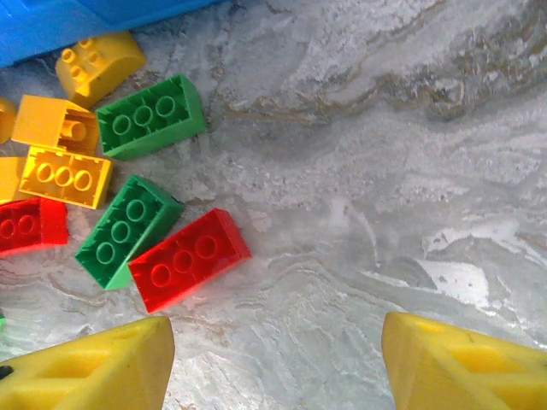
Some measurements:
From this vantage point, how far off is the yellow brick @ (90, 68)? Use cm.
22.3cm.

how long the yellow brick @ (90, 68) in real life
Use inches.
2.4in.

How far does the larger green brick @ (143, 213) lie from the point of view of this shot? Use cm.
20.6cm.

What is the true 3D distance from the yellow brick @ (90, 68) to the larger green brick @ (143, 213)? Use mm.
108mm.

